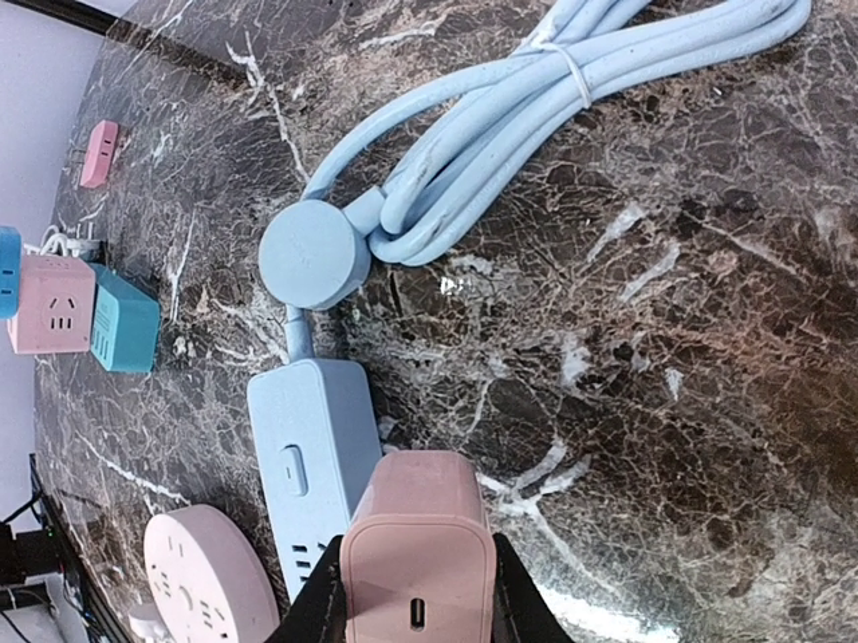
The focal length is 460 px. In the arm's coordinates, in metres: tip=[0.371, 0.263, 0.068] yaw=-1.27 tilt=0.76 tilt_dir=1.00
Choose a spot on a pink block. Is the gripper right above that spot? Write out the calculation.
Pink block: pixel (51, 322)
Where the gripper would land: (418, 555)
Gap right in the image ≈ -0.286 m
Gap up in the image ≈ 0.069 m
Image right, in the arm's axes = (cos(yaw), sin(yaw)) = (cos(-1.27), sin(-1.27)) = (0.296, -0.955)
Image up, in the arm's axes = (-sin(yaw), cos(yaw)) = (0.955, 0.296)
Move = gap right × image right + gap up × image up = -0.286 × (0.296, -0.955) + 0.069 × (0.955, 0.296) = (-0.019, 0.294) m
Target = tip + move = (0.371, 0.263) + (-0.019, 0.294) = (0.352, 0.557) m
Length of the move = √((-0.019)² + 0.294²) = 0.295 m
Lined up (within 0.02 m)? 0.295 ≥ 0.02, so no
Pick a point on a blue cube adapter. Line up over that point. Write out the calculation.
Blue cube adapter: pixel (126, 322)
Where the gripper would land: (418, 555)
Gap right in the image ≈ -0.234 m
Gap up in the image ≈ 0.069 m
Image right, in the arm's axes = (cos(yaw), sin(yaw)) = (cos(-1.27), sin(-1.27)) = (0.296, -0.955)
Image up, in the arm's axes = (-sin(yaw), cos(yaw)) = (0.955, 0.296)
Move = gap right × image right + gap up × image up = -0.234 × (0.296, -0.955) + 0.069 × (0.955, 0.296) = (-0.003, 0.244) m
Target = tip + move = (0.371, 0.263) + (-0.003, 0.244) = (0.368, 0.507) m
Length of the move = √((-0.003)² + 0.244²) = 0.244 m
Already lined up (within 0.02 m)? 0.244 ≥ 0.02, so no
